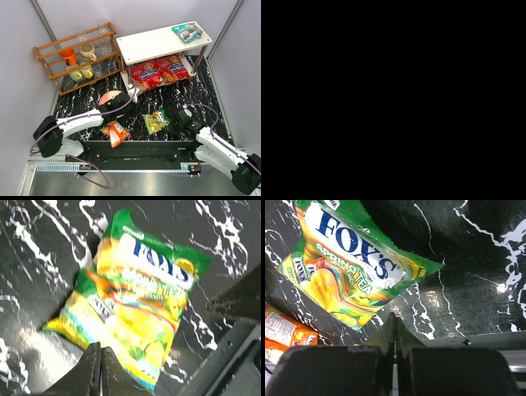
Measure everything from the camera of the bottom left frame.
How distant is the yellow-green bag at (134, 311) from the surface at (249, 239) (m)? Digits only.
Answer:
0.228
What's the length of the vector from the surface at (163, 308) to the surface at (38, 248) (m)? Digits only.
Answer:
0.138
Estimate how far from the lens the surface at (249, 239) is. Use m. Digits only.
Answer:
0.405
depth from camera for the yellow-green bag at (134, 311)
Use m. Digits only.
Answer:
0.274
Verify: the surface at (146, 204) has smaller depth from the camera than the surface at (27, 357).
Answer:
No
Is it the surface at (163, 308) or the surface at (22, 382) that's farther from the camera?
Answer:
surface at (163, 308)
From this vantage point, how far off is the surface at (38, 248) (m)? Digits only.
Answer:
0.271
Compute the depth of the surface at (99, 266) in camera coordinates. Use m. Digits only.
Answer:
0.270
